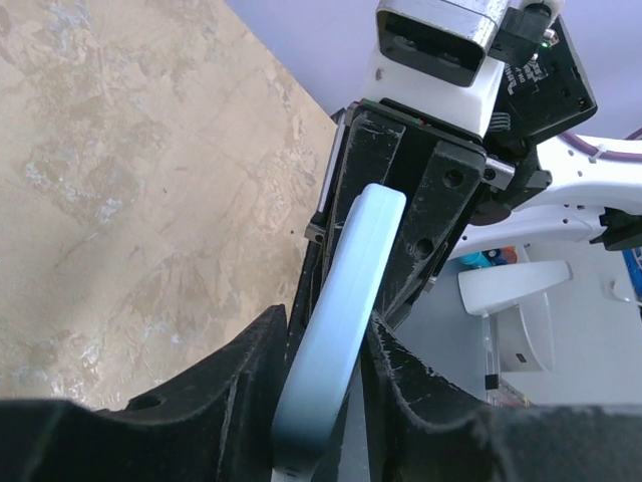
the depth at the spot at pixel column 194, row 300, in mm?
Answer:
421 millimeters
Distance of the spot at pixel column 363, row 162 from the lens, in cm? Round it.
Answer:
19 centimeters
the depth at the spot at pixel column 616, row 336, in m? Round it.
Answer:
2.20 meters
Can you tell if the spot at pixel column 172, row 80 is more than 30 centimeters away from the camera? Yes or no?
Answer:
yes
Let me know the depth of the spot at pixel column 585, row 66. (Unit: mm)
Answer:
590 millimeters
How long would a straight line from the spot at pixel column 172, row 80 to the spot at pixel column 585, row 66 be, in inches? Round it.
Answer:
22 inches
